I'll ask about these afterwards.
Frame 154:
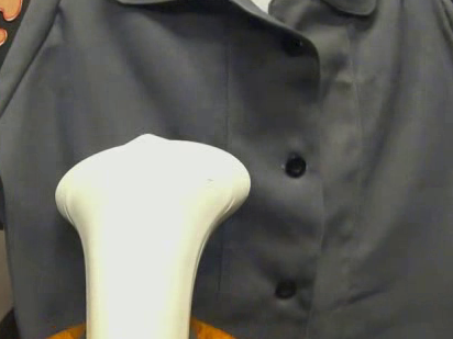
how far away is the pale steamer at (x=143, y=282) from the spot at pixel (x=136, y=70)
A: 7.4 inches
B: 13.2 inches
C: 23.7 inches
A
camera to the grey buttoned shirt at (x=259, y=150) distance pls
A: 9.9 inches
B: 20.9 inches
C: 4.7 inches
A
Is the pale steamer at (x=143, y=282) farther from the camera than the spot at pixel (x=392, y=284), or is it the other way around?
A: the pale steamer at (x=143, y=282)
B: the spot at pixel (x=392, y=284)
B
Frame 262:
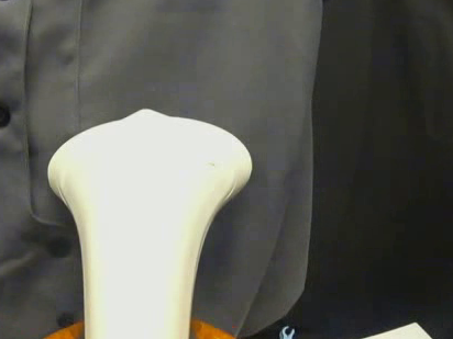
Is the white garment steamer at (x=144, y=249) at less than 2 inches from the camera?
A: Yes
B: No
B
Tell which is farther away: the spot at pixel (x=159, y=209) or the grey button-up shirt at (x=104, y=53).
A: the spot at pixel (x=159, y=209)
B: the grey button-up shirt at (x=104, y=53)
B
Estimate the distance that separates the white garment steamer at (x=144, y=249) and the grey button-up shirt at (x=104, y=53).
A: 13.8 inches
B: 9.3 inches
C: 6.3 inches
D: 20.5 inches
C
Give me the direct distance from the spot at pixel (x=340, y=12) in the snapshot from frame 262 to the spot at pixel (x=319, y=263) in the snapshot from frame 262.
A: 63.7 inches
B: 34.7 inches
B
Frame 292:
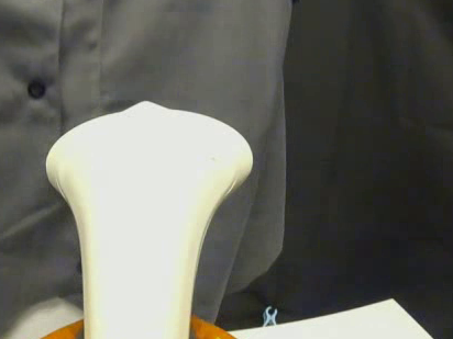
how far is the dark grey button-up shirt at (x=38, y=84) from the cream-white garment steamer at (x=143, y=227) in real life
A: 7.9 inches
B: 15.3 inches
A
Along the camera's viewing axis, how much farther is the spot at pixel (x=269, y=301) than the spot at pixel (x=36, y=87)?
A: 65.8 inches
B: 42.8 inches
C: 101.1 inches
B
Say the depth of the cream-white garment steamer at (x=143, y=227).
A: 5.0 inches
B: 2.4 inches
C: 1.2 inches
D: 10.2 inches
A
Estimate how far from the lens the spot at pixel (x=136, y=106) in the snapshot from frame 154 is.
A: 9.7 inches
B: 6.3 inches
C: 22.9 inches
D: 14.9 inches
A
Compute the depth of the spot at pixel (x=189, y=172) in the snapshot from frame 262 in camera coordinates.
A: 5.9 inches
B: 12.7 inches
A
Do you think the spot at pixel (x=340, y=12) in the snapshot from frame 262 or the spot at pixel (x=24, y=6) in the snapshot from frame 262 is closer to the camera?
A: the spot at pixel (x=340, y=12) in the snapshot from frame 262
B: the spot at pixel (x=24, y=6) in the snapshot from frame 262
B
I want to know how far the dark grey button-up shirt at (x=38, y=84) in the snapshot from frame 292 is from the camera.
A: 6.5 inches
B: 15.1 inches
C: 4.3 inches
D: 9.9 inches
D
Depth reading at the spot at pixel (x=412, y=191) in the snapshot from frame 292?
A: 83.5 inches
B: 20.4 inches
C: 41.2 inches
C
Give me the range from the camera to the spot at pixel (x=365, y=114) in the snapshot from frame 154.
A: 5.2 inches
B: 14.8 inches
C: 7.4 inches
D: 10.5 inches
D
